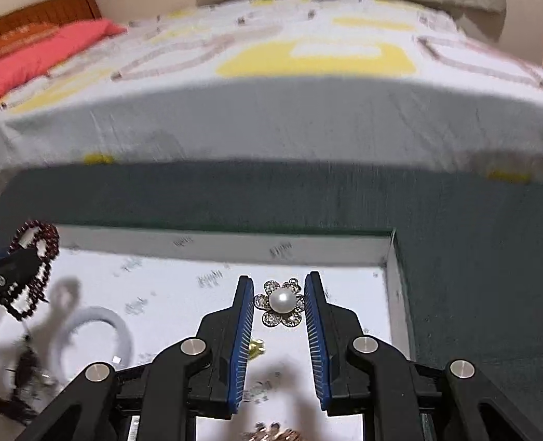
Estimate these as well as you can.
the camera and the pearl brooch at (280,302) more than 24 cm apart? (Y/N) N
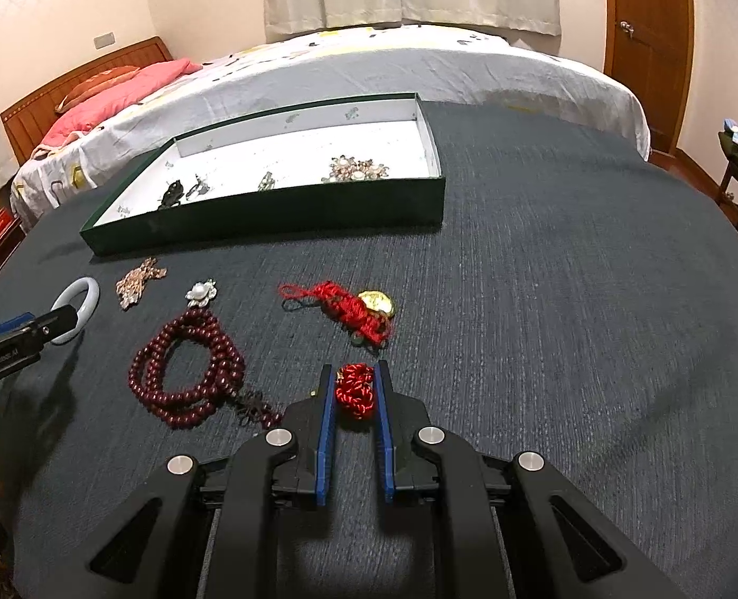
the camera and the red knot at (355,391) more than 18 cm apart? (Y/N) N
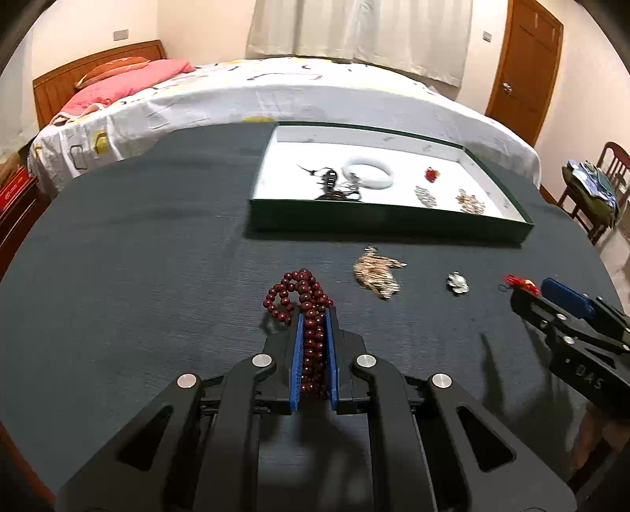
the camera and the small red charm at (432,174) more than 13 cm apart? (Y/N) Y
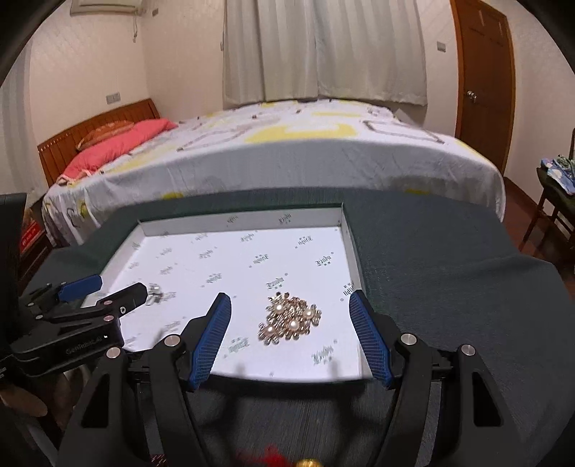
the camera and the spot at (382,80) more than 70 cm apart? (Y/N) Y
